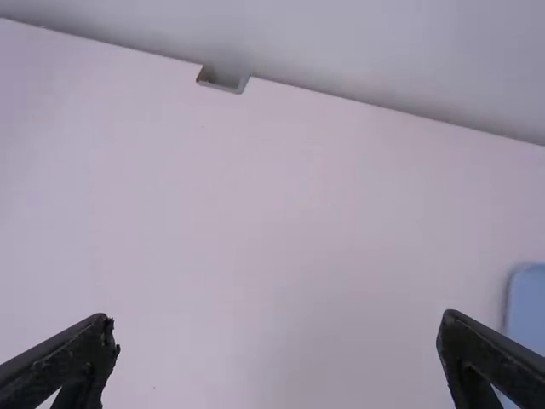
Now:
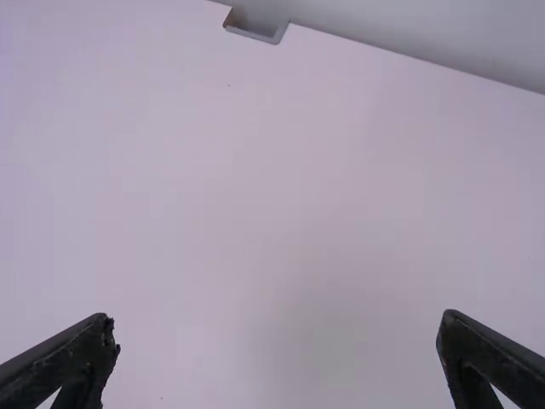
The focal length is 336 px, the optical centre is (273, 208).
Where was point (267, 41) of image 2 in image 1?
[233, 91]
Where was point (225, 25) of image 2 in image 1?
[197, 80]
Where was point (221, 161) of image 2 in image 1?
[199, 190]
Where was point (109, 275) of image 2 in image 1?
[108, 290]
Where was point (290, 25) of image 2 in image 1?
[251, 78]
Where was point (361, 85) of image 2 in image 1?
[310, 123]
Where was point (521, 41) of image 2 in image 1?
[427, 85]
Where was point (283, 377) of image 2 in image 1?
[257, 362]
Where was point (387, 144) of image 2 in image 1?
[332, 168]
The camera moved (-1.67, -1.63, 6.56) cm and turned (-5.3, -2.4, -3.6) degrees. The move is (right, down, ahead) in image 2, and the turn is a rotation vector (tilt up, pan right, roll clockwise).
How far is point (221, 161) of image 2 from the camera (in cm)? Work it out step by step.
Match in image 1: (199, 190)
Lens distortion: small
With the camera's turn undone = (199, 190) rotated by (5.3, 2.4, 3.6) degrees = (215, 155)
Shift in x = 215 − 221 = -6 px, too small to triangulate
Estimated depth ≈ 30.3 cm
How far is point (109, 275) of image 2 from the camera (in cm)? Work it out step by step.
Match in image 1: (108, 290)
Lens distortion: small
With the camera's turn undone = (108, 290) rotated by (5.3, 2.4, 3.6) degrees = (124, 247)
Shift in y = 247 − 275 = -28 px
Pixels from centre = 247 − 208 = 39 px
Depth = (focal length × move down − pixels from centre × move ahead) ÷ shift = (336 × (-1.63) − 39 × 6.56) ÷ (-28) = (-547.68 − 255.84) ÷ (-28) = -803.52 ÷ (-28) = 28.7 cm
